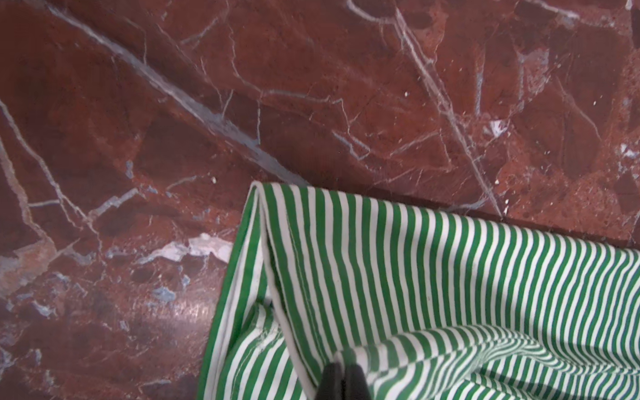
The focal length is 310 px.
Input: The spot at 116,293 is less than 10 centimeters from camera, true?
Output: no
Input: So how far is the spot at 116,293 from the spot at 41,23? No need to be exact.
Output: approx. 12 centimeters
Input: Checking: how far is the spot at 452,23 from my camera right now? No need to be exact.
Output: approx. 18 centimeters
